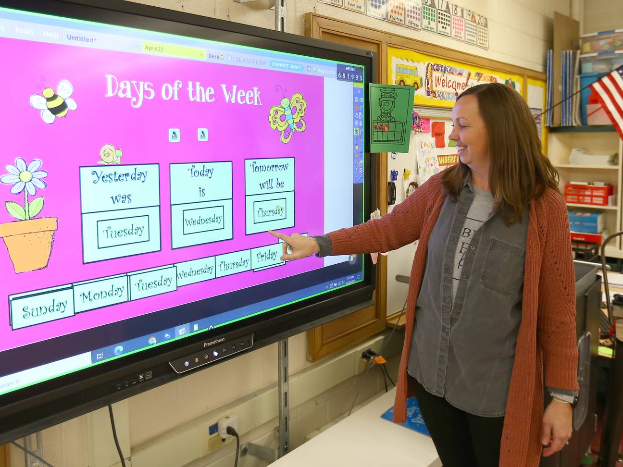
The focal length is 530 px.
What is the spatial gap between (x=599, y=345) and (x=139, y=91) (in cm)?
228

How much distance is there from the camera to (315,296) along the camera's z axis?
1.92 m

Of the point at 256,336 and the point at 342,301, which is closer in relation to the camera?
the point at 256,336

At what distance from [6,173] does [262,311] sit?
2.81ft

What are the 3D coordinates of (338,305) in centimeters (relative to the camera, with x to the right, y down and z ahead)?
(10, 27, 202)

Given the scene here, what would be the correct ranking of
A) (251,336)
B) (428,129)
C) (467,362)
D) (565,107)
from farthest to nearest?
(565,107) > (428,129) > (251,336) > (467,362)

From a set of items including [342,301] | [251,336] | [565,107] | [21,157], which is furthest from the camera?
[565,107]

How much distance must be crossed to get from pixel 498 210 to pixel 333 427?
110 centimetres

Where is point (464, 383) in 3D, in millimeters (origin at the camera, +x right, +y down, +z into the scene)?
(405, 398, 1404)

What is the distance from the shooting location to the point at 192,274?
4.94 feet

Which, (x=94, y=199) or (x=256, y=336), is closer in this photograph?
(x=94, y=199)

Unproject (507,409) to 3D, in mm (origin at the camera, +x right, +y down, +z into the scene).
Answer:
(509, 457, 1376)

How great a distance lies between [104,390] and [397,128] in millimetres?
1440

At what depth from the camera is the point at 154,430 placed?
5.59 ft

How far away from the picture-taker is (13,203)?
114 cm

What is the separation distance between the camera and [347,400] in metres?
2.50

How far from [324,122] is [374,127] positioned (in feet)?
0.90

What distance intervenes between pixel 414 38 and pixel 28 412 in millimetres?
2331

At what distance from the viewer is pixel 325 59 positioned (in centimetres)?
186

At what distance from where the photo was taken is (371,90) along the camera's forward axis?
2.05m

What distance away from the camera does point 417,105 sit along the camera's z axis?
2.71m

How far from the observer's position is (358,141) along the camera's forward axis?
2.03 meters

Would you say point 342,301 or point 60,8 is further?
point 342,301
